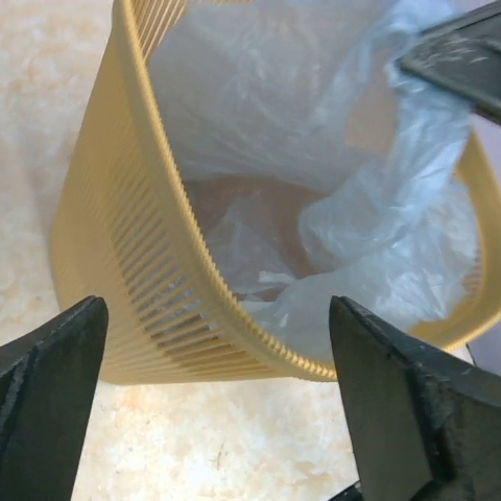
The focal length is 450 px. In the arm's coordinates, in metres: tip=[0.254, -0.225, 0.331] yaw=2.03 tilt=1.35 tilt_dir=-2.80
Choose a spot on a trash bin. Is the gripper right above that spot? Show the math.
Trash bin: at (127, 249)
Spot straight below the gripper: (45, 408)
Offset right in the image ≈ -0.007 m (measured parallel to the ground, though from here the point appears right of the landing spot)
Offset up in the image ≈ 0.058 m
Image right, in the arm's axes = (cos(yaw), sin(yaw)) = (cos(2.03), sin(2.03)) = (-0.443, 0.896)
Image up, in the arm's axes = (-sin(yaw), cos(yaw)) = (-0.896, -0.443)
Move = offset right × image right + offset up × image up = -0.007 × (-0.443, 0.896) + 0.058 × (-0.896, -0.443) = (-0.049, -0.032) m
Target = tip + move = (0.254, -0.225) + (-0.049, -0.032) = (0.205, -0.257) m
Distance to move = √((-0.049)² + (-0.032)²) = 0.059 m
Lined up (within 0.02 m)? 0.059 ≥ 0.02, so no
